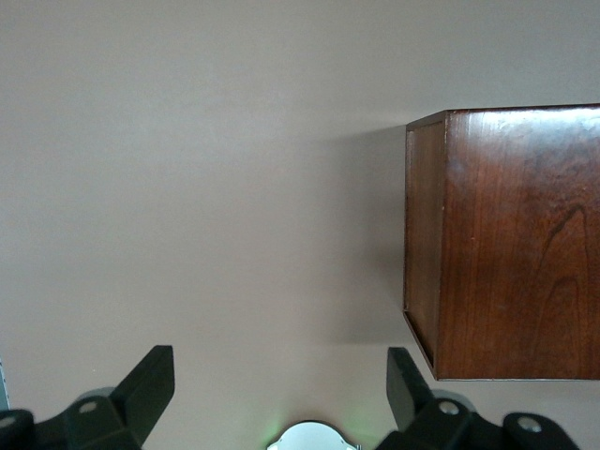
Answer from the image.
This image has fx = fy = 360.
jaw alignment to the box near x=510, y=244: 10 in to the right and 1 in up
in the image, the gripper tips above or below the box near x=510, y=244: below
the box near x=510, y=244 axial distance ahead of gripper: 11 in
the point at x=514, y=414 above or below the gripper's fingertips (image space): below
